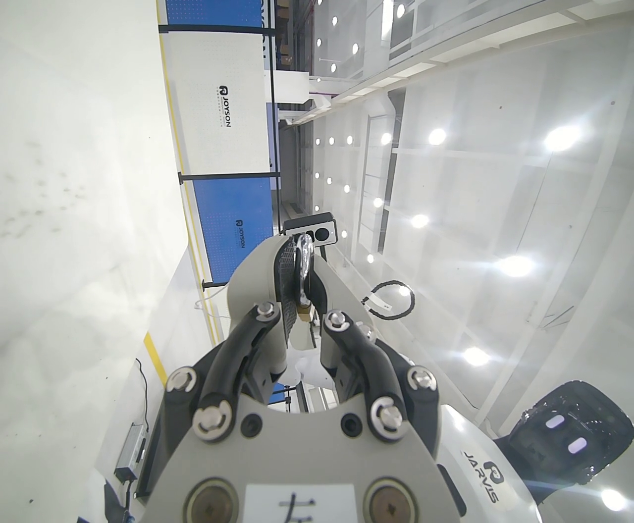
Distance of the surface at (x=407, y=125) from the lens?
Roughly 468.9 centimetres from the viewpoint.
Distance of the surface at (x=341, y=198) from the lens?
Roughly 718.4 centimetres from the viewpoint.
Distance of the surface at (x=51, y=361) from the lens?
Roughly 18.1 centimetres from the viewpoint.
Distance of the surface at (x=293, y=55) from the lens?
Roughly 591.2 centimetres from the viewpoint.
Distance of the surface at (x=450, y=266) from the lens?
Roughly 428.5 centimetres from the viewpoint.
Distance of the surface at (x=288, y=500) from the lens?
Roughly 4.7 centimetres from the viewpoint.
